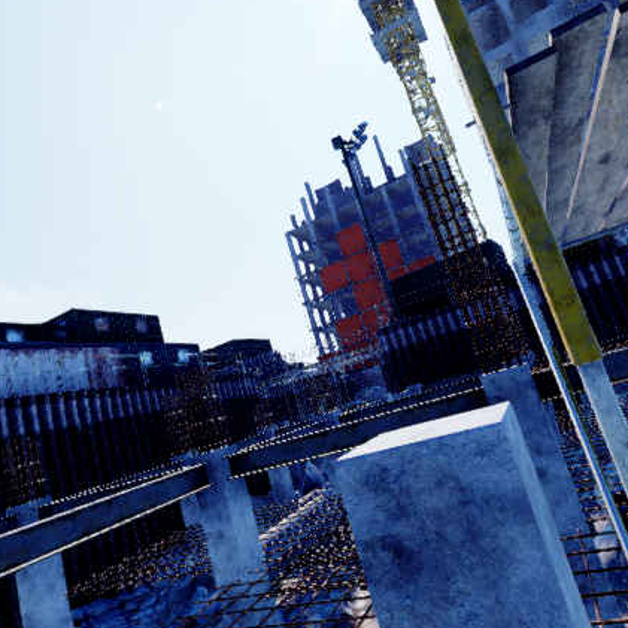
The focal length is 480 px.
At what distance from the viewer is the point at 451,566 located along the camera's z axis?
1.54m

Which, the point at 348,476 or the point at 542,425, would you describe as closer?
the point at 348,476

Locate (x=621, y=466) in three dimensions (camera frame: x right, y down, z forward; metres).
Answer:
(0.99, 0.49, 1.53)

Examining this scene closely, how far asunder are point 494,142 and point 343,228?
66706 millimetres

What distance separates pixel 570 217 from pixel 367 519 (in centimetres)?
354

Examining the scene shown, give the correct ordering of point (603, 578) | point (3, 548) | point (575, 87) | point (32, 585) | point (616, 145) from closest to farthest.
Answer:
point (575, 87)
point (616, 145)
point (3, 548)
point (603, 578)
point (32, 585)

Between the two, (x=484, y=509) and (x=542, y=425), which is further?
(x=542, y=425)

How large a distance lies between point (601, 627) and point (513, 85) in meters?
4.08

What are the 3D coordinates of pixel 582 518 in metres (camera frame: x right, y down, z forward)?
(3.21, 2.45, 5.68)

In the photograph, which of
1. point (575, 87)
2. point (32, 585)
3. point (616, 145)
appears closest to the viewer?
point (575, 87)

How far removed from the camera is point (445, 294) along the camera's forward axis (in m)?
25.1

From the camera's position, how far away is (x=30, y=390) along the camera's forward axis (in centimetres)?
1833

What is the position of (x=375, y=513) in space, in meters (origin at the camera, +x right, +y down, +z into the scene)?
(0.21, 0.70, 1.66)

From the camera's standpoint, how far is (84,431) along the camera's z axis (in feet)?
56.0

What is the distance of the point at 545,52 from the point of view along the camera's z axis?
167cm

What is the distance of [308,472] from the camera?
85.3 ft

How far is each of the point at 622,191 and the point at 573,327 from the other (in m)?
2.88

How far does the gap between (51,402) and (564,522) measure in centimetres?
1603

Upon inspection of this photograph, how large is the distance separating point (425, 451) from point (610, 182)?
2958mm

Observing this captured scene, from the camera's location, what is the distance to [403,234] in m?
64.3

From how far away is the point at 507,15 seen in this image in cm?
3839

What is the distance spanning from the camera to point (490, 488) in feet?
4.94

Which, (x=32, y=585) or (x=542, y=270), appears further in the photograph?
(x=32, y=585)
